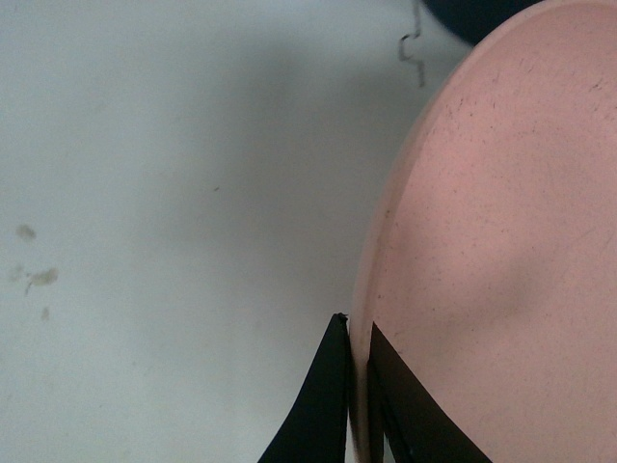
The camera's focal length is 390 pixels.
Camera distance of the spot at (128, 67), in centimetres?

It's roughly 24.3 centimetres from the lens.

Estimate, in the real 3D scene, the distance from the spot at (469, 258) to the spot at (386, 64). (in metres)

Best guess: 0.176 metres.

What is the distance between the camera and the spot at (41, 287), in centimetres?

Looks like 21.7 centimetres.

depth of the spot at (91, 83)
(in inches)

About 9.4 inches.

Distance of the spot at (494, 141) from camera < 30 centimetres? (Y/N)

Y

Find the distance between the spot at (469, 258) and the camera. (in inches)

Its depth is about 5.1 inches.

